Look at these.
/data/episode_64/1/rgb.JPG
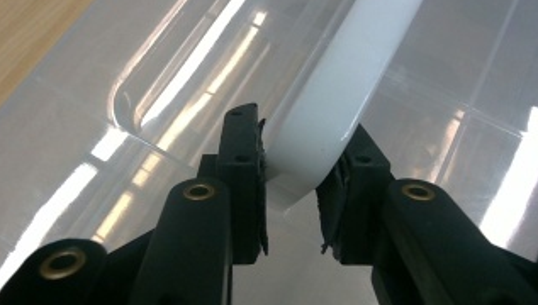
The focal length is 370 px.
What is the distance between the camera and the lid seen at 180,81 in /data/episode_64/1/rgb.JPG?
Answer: About 0.32 meters.
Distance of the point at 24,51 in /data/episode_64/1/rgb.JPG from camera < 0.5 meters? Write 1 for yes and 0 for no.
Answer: 1
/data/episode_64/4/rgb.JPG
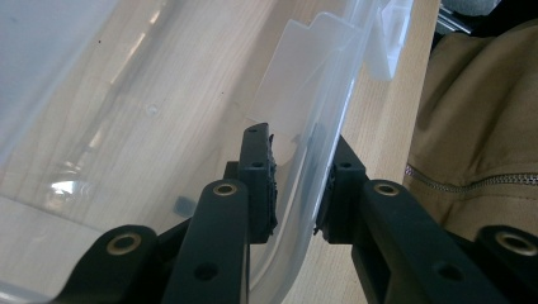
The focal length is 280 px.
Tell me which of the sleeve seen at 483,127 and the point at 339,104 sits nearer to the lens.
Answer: The point at 339,104.
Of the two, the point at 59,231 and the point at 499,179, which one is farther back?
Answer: The point at 499,179.
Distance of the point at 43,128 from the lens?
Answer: About 0.15 meters.
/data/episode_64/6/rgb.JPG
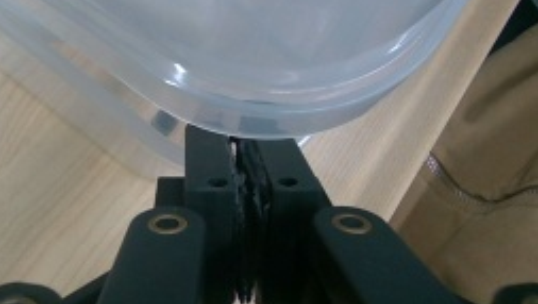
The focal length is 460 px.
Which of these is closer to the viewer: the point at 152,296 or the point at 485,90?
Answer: The point at 152,296.
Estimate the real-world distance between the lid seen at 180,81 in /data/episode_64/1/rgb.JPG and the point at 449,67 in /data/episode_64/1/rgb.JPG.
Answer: About 0.24 meters.
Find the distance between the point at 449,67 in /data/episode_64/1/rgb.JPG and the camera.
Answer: About 0.32 meters.
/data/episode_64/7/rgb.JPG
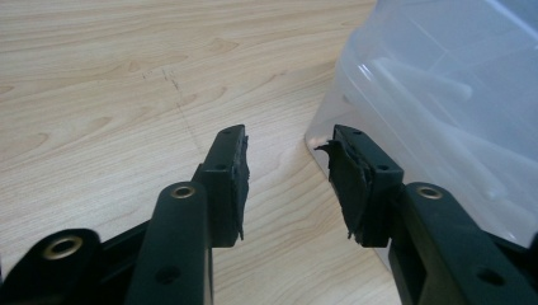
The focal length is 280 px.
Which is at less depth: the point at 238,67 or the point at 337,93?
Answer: The point at 337,93.
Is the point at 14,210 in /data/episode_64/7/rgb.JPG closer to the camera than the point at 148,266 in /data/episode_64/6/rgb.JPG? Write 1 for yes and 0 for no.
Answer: 0
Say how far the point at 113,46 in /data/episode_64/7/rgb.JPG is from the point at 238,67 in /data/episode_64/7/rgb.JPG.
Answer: About 0.14 meters.
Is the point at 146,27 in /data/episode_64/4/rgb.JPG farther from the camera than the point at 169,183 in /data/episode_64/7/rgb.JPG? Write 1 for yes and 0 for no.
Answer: 0
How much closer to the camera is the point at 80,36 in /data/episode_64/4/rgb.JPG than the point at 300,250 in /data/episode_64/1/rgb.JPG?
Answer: 0.12 meters.
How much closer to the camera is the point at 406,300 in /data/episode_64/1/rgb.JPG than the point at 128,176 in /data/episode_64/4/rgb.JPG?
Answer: 0.08 meters.
